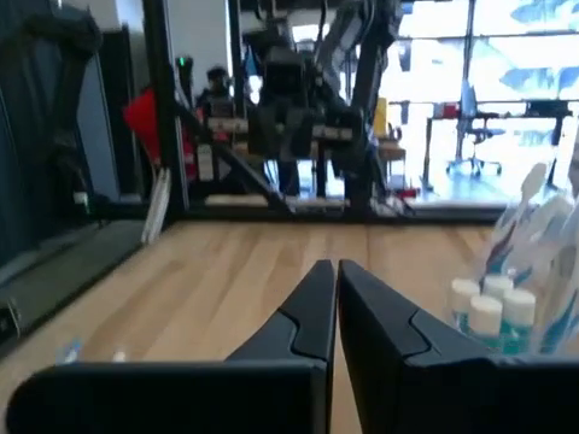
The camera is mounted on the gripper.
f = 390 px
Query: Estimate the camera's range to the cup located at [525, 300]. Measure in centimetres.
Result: 28.2 centimetres
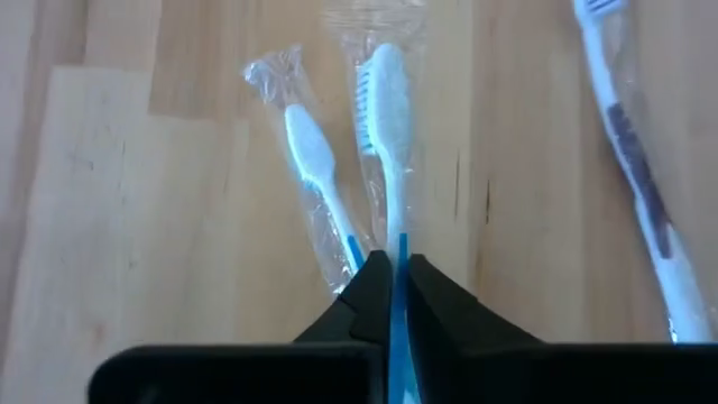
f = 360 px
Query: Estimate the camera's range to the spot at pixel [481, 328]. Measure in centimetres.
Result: 6.3 centimetres
